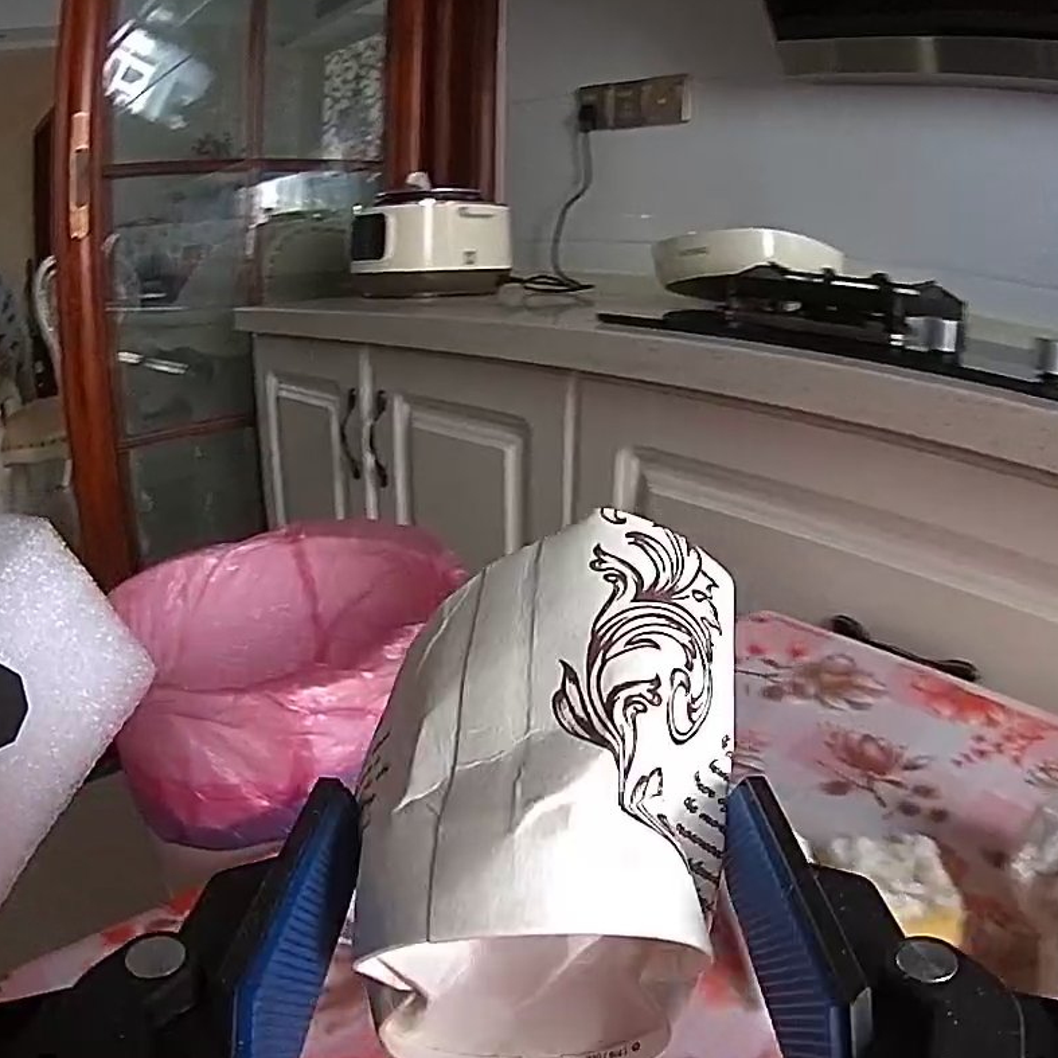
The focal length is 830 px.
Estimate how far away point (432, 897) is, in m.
0.09
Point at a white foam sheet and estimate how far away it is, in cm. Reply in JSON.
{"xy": [7, 596], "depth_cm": 15.4}
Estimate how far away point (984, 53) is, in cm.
75.7
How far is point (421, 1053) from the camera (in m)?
0.10
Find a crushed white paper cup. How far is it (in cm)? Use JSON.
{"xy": [545, 777], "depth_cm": 9.5}
